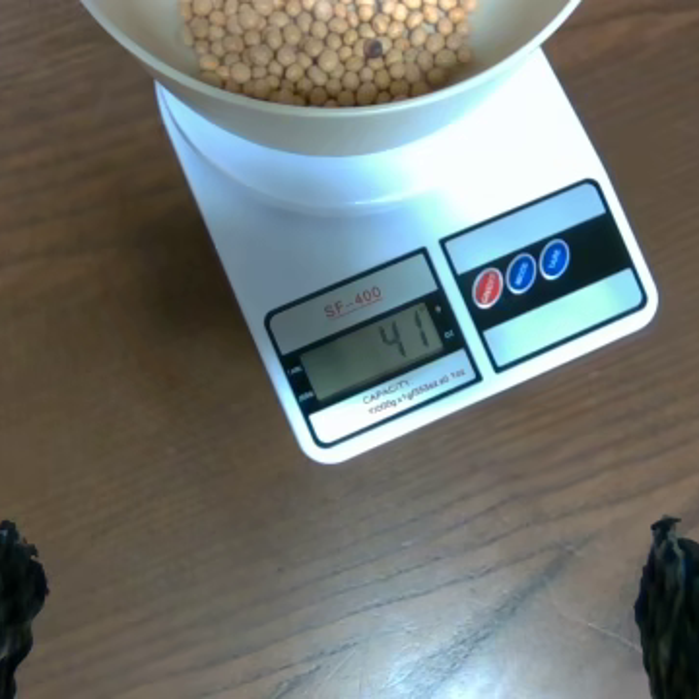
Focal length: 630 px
Input: For alignment with the white scale at column 437, row 270, what lateral step should the arm take? Use millimetres.
Output: 36 millimetres right.
Input: Along the approach direction, how far must the gripper still advance to reach the display at column 389, row 342? Use millimetres.
Output: ~147 millimetres.
Input: Looking at this frame, should the TCP go left to align with the display at column 389, row 342?
Output: No.
Input: What translation, sideways and vertical only, points the jaws at the bowl at column 346, row 123? Use millimetres.
Output: 1 millimetre right, 52 millimetres up.
Input: Distance the end effector must still advance to come level with the bowl at column 346, row 123? Use millimetres.
Output: ~108 millimetres.
